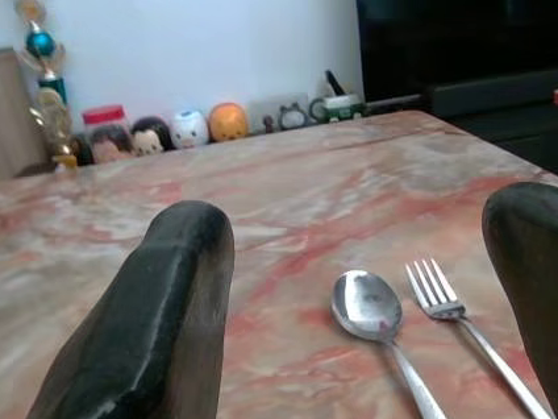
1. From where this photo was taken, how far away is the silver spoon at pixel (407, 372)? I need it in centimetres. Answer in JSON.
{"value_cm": 26.3}
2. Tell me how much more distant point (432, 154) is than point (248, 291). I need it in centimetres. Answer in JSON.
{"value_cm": 23.2}
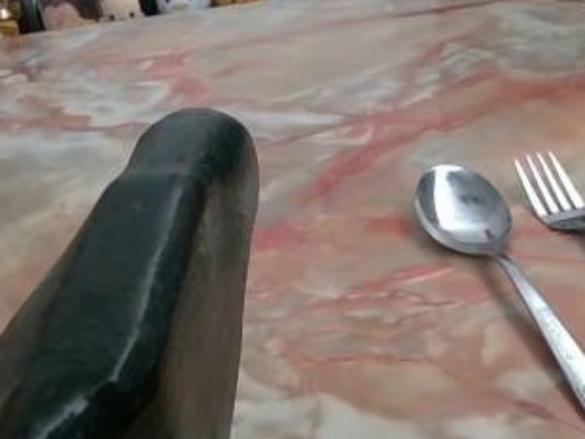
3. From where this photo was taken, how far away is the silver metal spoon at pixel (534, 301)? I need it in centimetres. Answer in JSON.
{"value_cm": 27.7}
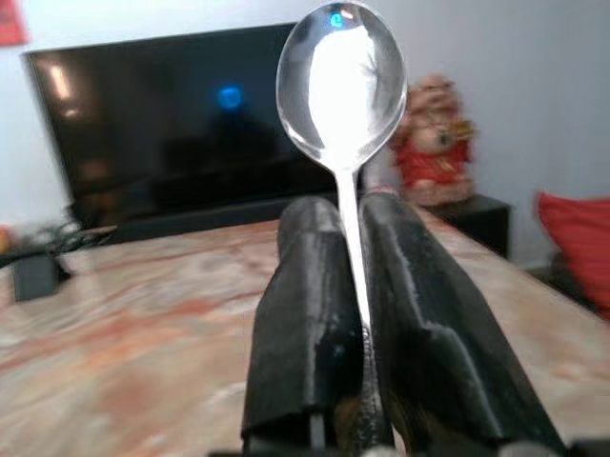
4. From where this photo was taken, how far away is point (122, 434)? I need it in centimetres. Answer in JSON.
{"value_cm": 29.5}
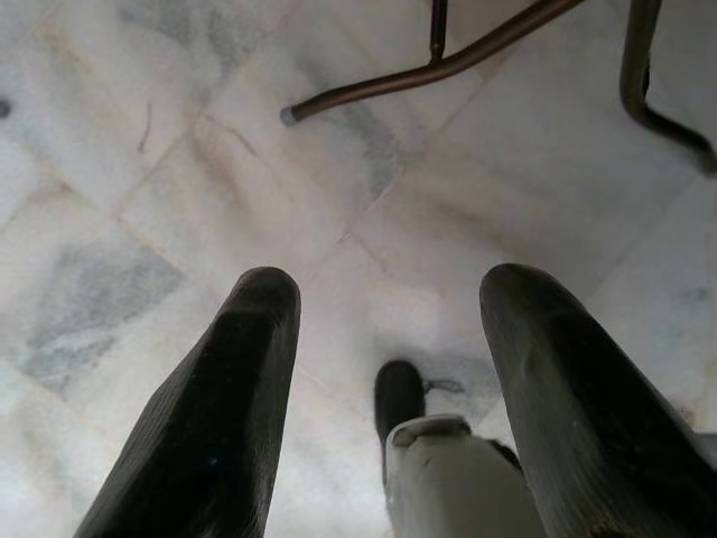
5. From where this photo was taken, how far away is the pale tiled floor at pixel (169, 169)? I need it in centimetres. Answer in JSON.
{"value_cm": 66.7}
